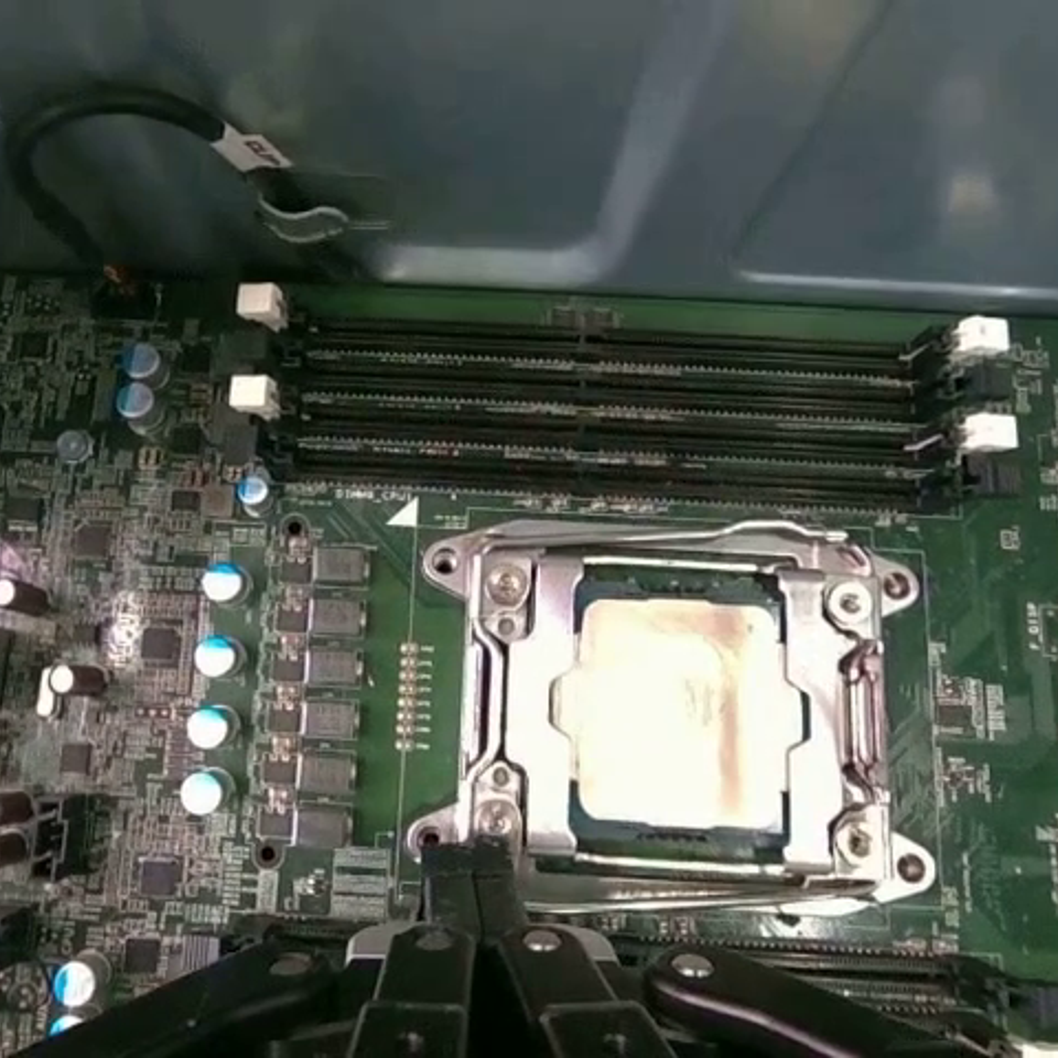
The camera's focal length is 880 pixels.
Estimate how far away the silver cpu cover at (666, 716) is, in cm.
17.3
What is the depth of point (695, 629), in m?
0.17
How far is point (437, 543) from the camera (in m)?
0.18
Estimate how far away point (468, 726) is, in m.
0.17
